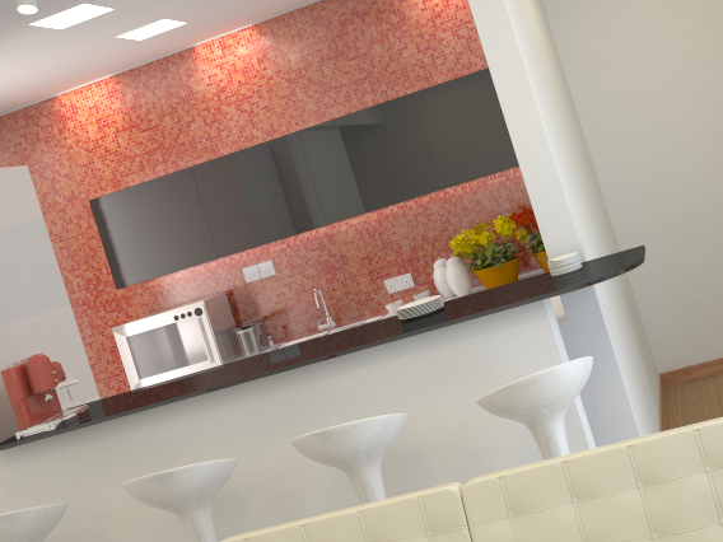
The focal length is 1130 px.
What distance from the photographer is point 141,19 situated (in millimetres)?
6679

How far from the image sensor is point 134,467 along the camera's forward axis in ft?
16.5

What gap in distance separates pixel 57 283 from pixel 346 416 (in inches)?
91.9

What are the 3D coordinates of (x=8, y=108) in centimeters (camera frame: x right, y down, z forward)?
(-259, -119, 830)

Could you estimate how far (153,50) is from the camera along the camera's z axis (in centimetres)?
773

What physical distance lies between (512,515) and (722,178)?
15.3 feet

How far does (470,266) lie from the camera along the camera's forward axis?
7.28 meters

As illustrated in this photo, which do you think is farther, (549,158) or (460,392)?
(549,158)

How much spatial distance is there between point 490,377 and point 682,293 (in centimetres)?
322

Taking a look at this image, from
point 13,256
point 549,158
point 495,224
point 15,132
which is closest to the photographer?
point 549,158

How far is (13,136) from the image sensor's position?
27.7 ft

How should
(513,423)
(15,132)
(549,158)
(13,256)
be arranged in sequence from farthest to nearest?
(15,132)
(13,256)
(549,158)
(513,423)

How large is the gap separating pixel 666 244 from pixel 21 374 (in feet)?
13.8

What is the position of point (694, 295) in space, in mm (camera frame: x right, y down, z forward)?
(2179, 162, 7334)

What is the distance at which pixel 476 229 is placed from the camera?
7639 millimetres

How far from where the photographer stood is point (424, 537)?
3.21 meters

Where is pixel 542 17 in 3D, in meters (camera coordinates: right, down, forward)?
(1.13, -1.58, 6.90)

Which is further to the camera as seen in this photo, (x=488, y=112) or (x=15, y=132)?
(x=15, y=132)

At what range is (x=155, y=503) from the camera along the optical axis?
4.44 metres

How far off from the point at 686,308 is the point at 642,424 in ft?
7.41

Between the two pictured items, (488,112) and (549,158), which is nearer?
(549,158)

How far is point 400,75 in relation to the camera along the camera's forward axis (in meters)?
7.63

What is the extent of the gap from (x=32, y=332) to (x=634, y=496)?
3839 millimetres
